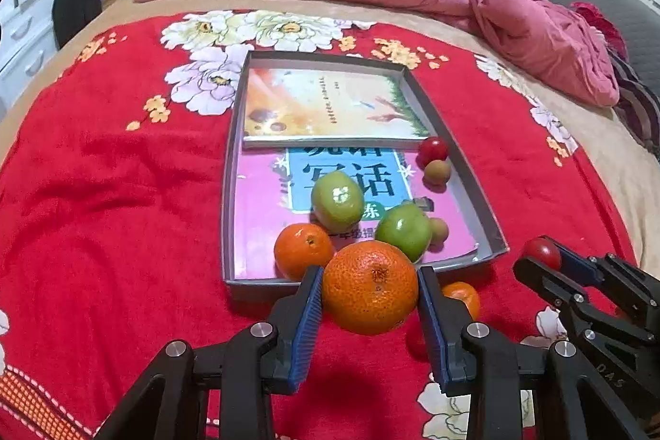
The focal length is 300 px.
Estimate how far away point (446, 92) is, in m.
0.420
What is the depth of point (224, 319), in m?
0.169
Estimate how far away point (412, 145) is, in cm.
32.4
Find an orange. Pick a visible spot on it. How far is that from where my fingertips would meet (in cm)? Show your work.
Where the fingertips would meet: pixel (373, 274), depth: about 13.1 cm
Orange: pixel (370, 287), depth: about 10.0 cm
Ahead = object depth - fingertip depth = 10.0 - 13.1 = -3.1 cm
Right of the fingertips: about -0.1 cm
Down from the fingertips: about -0.3 cm
Total distance = sqrt(ahead^2 + right^2 + down^2) = sqrt((-3.1)^2 + (-0.1)^2 + (-0.3)^2) = 3.1 cm
